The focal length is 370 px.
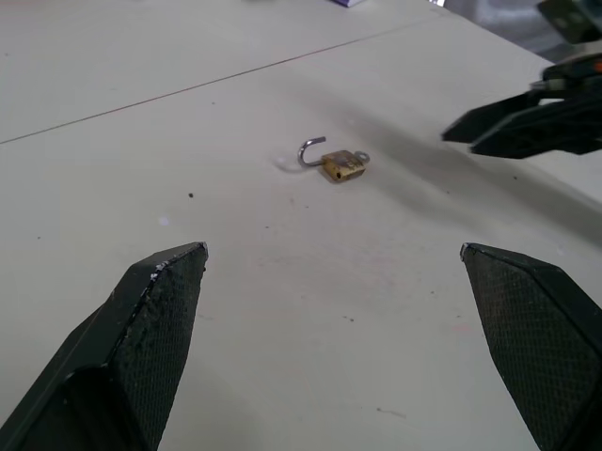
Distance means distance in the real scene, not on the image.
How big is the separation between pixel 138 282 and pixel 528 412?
0.262 ft

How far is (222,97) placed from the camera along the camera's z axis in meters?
0.296

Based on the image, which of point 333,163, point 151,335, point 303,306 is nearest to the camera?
point 151,335

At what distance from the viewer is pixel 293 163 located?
254mm

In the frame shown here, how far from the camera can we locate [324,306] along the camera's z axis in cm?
18.3

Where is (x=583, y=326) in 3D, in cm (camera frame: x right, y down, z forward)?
(4.6, 1.6, 6.0)

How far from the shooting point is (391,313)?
0.608 ft

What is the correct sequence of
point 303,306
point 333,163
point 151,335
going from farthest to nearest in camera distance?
1. point 333,163
2. point 303,306
3. point 151,335

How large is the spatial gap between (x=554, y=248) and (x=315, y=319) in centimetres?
17.7

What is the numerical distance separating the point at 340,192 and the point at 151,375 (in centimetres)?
19.0

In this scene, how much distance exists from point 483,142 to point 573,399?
8.59 inches

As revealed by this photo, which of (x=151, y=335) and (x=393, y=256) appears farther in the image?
(x=393, y=256)

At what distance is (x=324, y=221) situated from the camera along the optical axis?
8.79 inches

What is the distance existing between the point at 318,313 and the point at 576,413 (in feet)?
0.411

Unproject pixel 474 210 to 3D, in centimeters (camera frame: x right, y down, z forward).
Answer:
(11.7, -1.1, 25.1)

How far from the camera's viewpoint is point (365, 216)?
0.232m

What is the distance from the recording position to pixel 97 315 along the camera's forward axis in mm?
63

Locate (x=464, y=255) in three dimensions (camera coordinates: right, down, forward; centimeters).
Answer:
(4.6, 0.8, 10.5)

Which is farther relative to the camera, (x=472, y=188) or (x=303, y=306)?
(x=472, y=188)

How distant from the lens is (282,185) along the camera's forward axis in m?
0.238

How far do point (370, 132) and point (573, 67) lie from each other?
0.436 feet

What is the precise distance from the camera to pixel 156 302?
0.070 metres
